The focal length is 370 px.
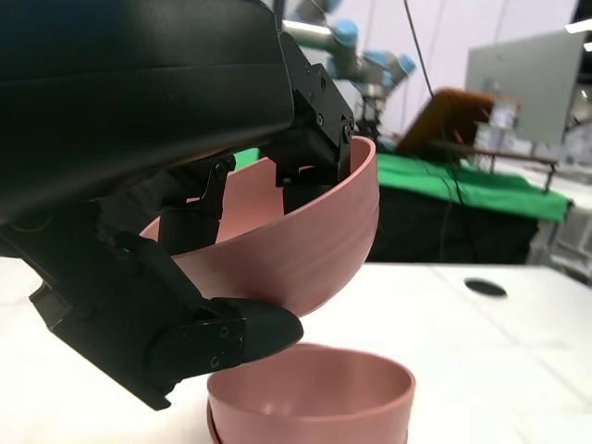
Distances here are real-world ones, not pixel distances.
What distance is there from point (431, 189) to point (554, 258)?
421 millimetres

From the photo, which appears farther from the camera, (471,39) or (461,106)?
(471,39)

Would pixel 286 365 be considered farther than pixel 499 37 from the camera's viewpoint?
No

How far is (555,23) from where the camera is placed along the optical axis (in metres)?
2.082

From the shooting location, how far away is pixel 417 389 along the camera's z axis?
33.1 cm

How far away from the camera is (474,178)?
3.230 feet

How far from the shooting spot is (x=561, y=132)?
1222 millimetres

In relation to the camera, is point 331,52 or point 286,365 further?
point 331,52

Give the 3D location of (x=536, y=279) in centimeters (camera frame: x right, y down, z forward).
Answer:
(40.4, 9.9, 62.2)

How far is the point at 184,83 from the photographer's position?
6.4 cm

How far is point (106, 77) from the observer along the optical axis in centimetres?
5.5

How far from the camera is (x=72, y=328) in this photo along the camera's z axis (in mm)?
78

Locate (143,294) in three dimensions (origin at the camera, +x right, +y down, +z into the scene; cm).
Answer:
(-3.7, 1.7, 8.7)

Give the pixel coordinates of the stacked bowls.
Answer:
(314, 402)

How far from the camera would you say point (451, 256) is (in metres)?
0.922

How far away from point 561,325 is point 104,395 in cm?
52.9

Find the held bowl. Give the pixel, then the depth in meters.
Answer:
(296,240), 0.119 meters

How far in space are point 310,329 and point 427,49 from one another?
1990 millimetres

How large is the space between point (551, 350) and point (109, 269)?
19.25 inches
